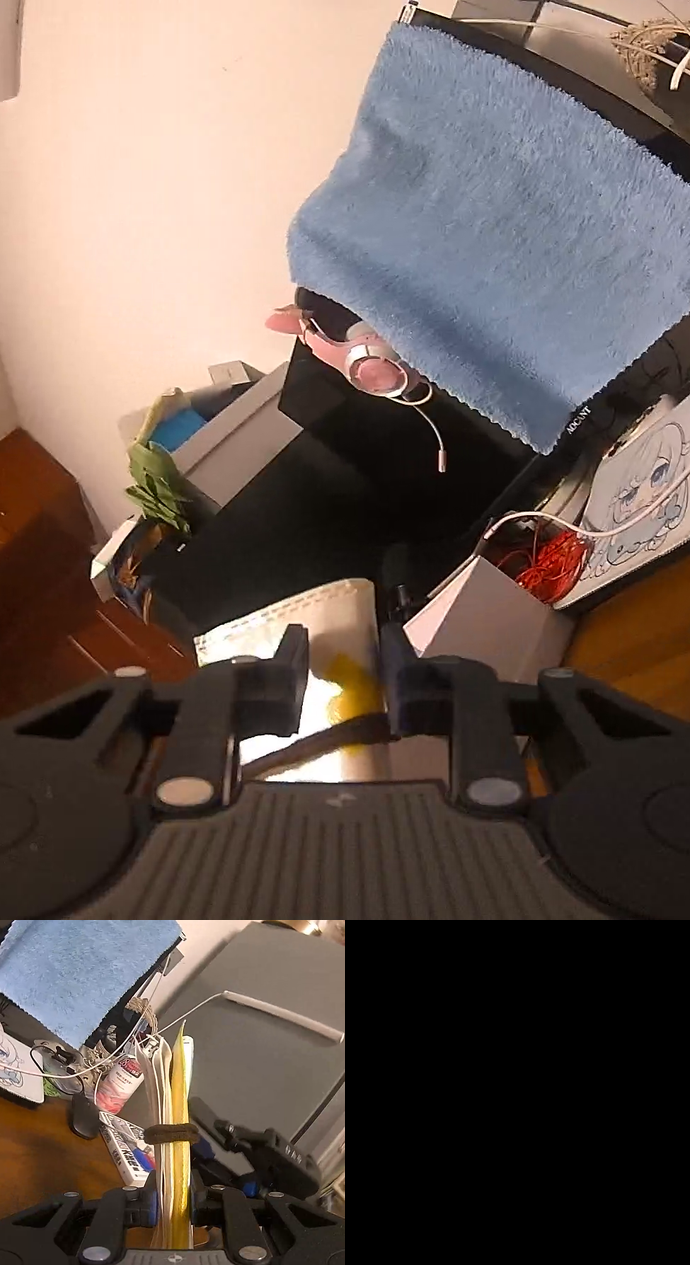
The distance between the camera and the black mouse @ 83,1118 comes out to 44.8cm.
Relative to the camera, the blue towel @ 83,947 is deeper than the folded shopping bag @ 172,1087 by 31.7cm.
Going straight from the grey fridge @ 300,1051 to the folded shopping bag @ 172,1087 covers 41.6cm.
Between the grey fridge @ 300,1051 and the pink-white bottle @ 121,1087, the greater distance from the camera belongs to the pink-white bottle.
Of the spot at 16,1102 and the printed box @ 126,1147, the one in front from the camera's view is the spot at 16,1102.
